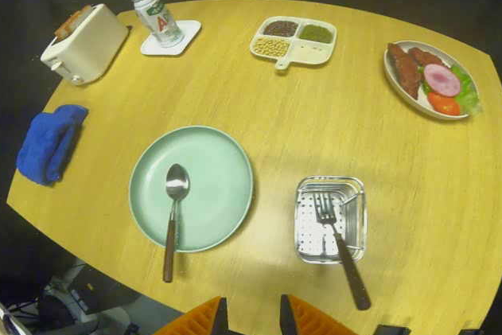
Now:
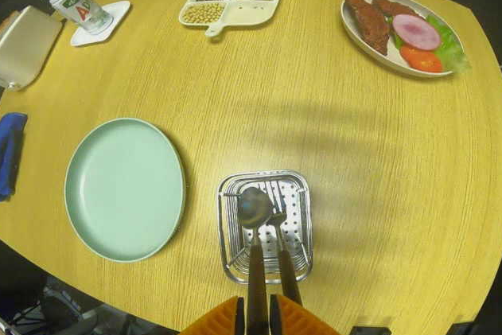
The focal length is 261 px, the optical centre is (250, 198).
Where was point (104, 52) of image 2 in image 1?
[176, 65]
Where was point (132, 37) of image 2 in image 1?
[204, 56]
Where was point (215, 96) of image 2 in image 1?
[280, 121]
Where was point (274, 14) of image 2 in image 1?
[330, 57]
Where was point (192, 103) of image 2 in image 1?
[261, 123]
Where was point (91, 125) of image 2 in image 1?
[160, 129]
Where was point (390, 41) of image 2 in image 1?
[420, 88]
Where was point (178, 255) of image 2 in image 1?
[233, 250]
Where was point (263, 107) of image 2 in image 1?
[320, 134]
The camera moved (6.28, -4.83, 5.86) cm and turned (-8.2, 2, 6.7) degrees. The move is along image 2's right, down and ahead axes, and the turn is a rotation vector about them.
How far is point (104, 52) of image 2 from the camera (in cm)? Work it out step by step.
Match in image 1: (176, 65)
Lens distortion: too large to triangulate
Estimated depth ≈ 36.2 cm
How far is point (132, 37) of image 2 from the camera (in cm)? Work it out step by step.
Match in image 1: (204, 56)
Lens distortion: too large to triangulate
Estimated depth ≈ 35.3 cm
